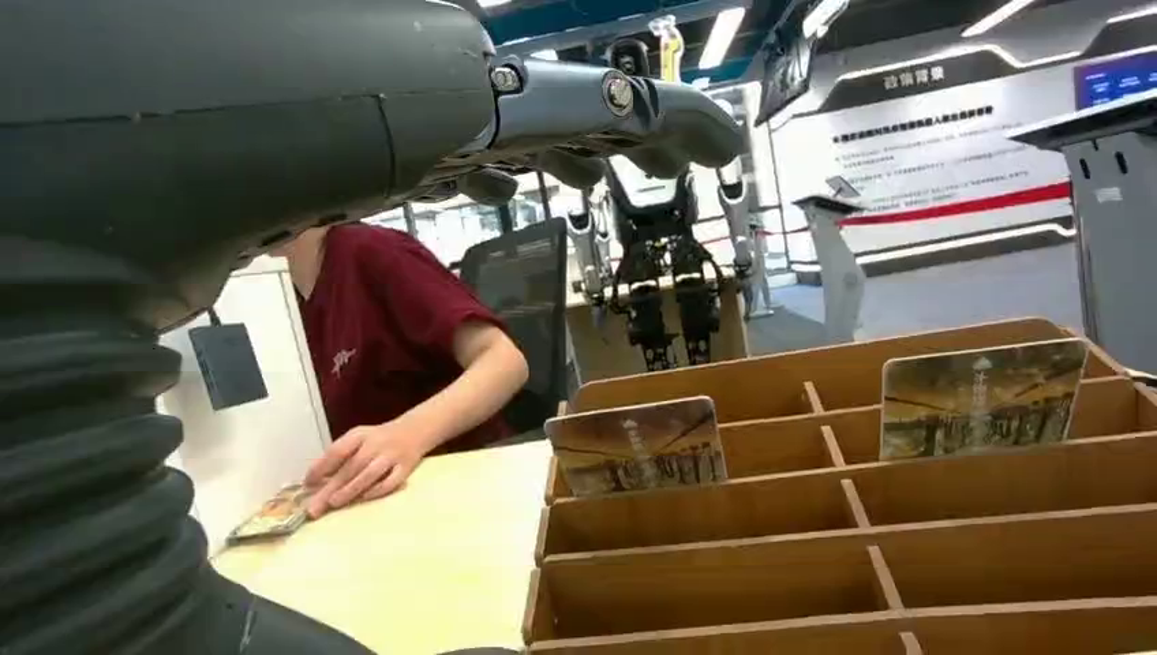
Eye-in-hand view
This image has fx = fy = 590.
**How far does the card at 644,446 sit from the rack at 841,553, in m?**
~0.063 metres.

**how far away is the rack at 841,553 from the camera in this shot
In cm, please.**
~16.4 centimetres.

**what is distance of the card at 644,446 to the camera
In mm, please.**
~184 millimetres.

